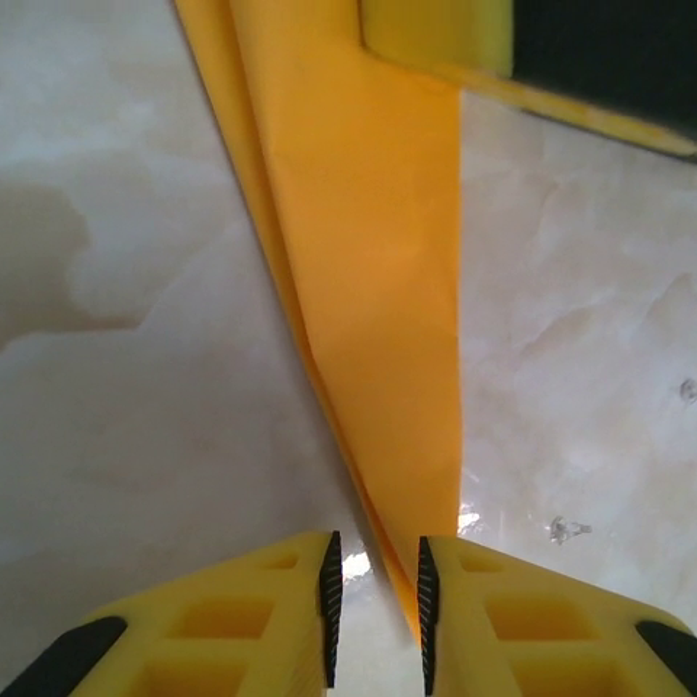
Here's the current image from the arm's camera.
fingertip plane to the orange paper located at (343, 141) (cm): 4.4
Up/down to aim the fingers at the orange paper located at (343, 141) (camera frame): up
